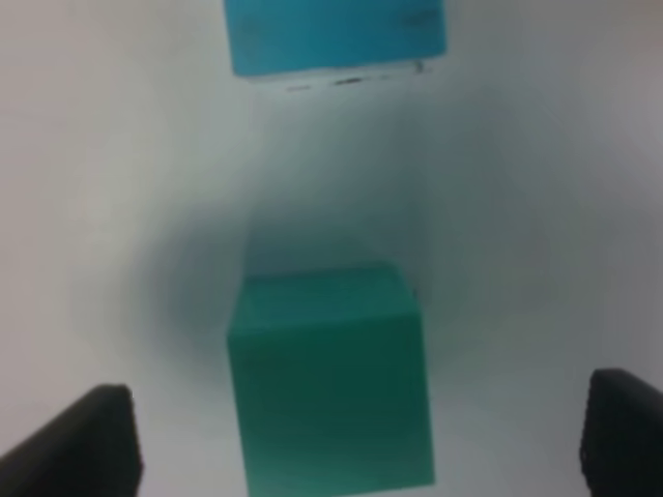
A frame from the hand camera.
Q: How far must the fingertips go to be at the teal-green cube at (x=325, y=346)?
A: 0.012 meters
